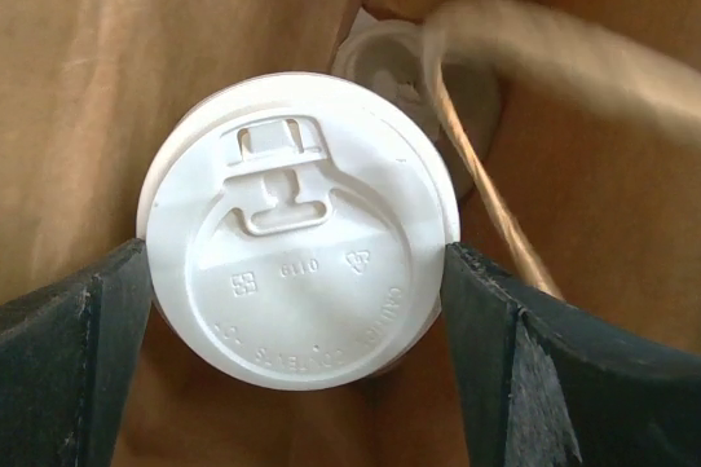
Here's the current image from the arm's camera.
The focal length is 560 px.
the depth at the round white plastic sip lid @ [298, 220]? 14.2cm
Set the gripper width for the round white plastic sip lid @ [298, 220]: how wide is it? 7.9cm
